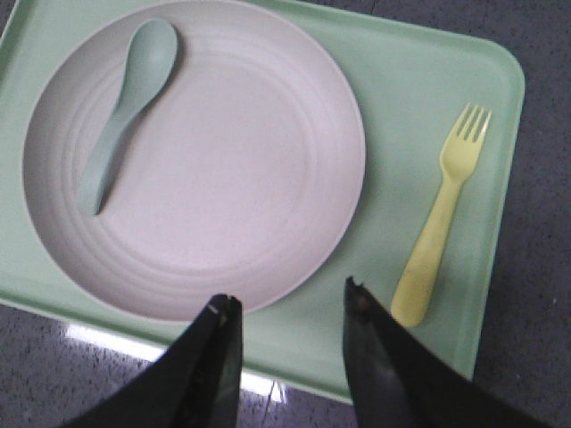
**After going 31 cm forward, am I still short of the plate @ 233,200?
a: Yes b: No**
b: No

**After going 50 cm forward, am I still short of the spoon @ 153,45?
a: Yes b: No**
b: No

**After going 30 cm forward, am I still short of the fork @ 462,143?
a: Yes b: No**
b: No

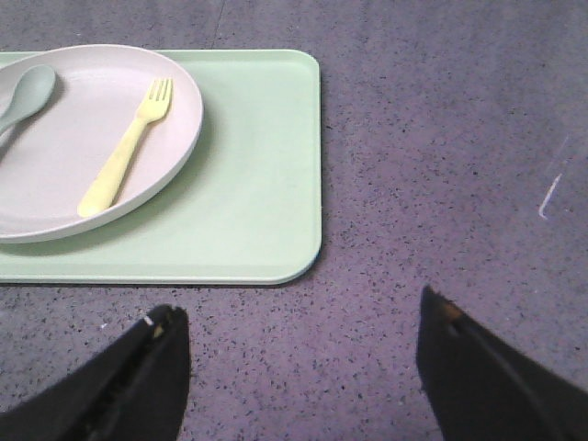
**After going 70 cm forward, am I still short of the plate @ 53,153?
a: No b: Yes**
a: No

**After going 70 cm forward, am I still short of the spoon @ 33,89?
a: Yes b: No**
b: No

**After going 9 cm forward, am I still short of the fork @ 98,197?
a: No b: Yes**
b: Yes

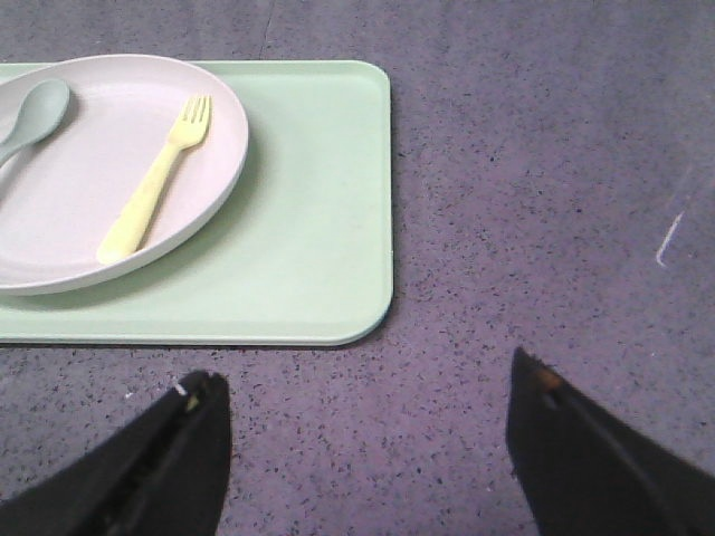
**After going 39 cm forward, am I still short of the fork @ 125,235?
a: No b: Yes**
a: No

**After going 60 cm forward, am I still short of the plate @ 65,187?
a: Yes b: No**
b: No

**After going 60 cm forward, am I still short of the spoon @ 43,108?
a: Yes b: No**
b: No

